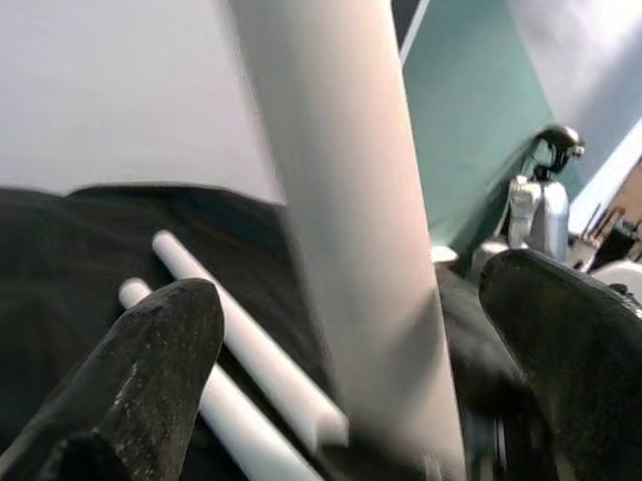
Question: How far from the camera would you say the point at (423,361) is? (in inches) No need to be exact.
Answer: 4 in.

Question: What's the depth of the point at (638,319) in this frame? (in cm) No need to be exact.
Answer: 7 cm.

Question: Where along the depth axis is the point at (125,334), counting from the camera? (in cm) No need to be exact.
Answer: 7 cm.

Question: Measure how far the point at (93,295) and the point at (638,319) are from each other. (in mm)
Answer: 365 mm.

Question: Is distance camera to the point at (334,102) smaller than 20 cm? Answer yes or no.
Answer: Yes.

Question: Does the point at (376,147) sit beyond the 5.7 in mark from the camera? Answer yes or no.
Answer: No.

